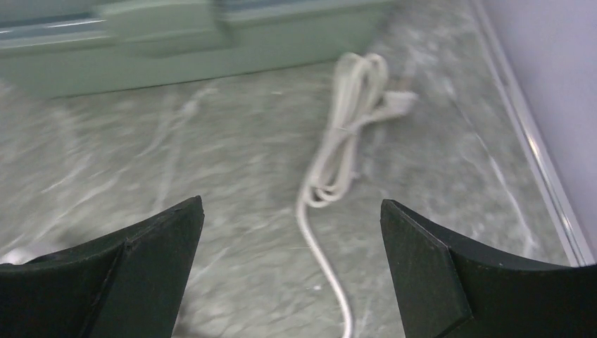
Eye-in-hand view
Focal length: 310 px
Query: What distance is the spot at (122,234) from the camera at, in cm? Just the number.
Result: 9.9
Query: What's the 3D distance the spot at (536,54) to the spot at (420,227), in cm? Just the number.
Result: 39.8
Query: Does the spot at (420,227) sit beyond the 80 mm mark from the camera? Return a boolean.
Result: True
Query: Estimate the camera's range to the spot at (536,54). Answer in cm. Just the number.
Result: 37.2
